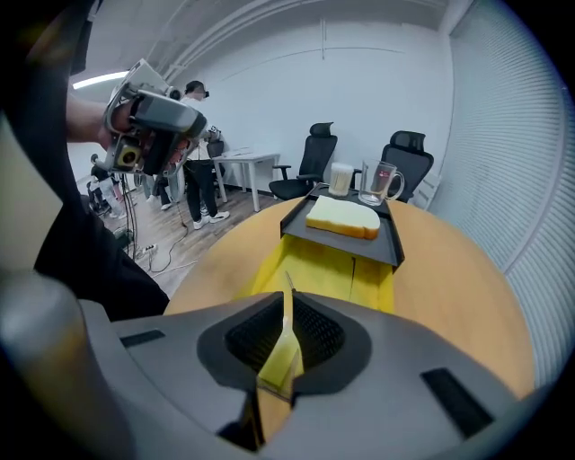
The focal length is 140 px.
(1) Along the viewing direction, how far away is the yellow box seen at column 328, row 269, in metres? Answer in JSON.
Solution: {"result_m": 0.236}
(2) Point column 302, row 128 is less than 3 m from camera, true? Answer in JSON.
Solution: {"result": true}
